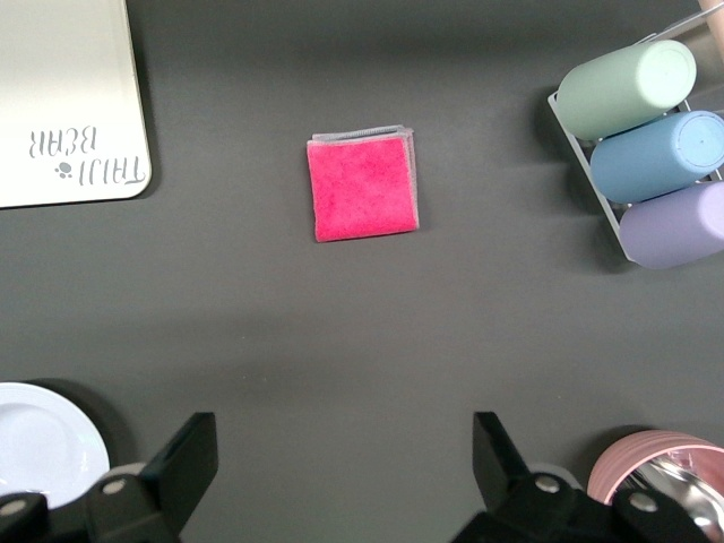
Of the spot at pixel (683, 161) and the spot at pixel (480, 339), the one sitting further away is the spot at pixel (480, 339).
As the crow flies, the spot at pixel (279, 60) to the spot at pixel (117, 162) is 228 mm.
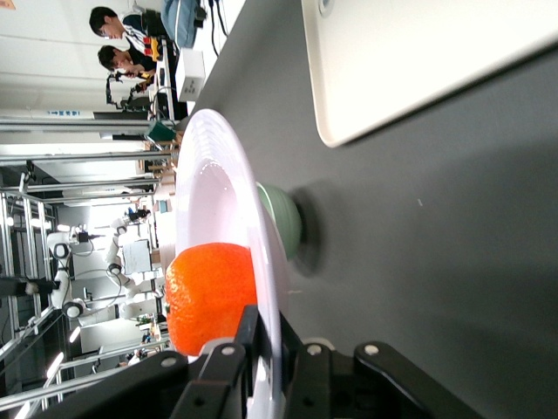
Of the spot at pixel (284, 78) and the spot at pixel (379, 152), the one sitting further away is the spot at pixel (284, 78).
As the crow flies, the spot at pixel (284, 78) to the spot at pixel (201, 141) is 333 mm.
